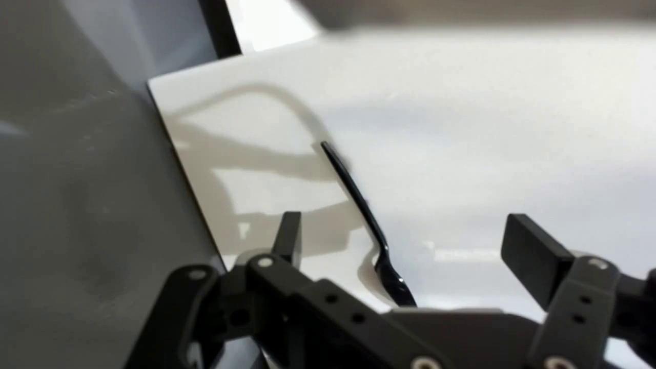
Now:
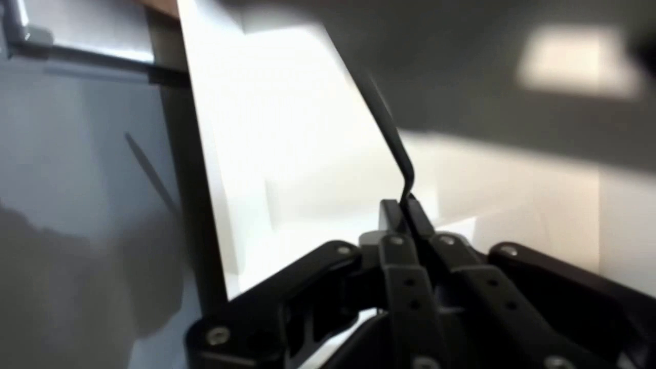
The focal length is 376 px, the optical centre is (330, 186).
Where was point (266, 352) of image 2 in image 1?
on the gripper
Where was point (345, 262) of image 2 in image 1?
on the gripper
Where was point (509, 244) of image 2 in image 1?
on the gripper
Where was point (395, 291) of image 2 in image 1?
on the gripper
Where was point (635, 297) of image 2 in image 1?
on the gripper
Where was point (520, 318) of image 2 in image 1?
on the gripper
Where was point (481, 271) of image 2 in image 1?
on the gripper
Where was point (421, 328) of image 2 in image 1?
on the gripper
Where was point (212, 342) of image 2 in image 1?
on the gripper
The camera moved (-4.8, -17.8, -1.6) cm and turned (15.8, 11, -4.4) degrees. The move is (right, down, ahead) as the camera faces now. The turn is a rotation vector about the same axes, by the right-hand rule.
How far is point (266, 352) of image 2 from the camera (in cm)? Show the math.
Same point in image 1: it moves with the camera, so can't triangulate
Estimated depth ≈ 8.7 cm
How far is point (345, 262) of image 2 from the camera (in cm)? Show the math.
Same point in image 1: it moves with the camera, so can't triangulate
Estimated depth ≈ 11.7 cm
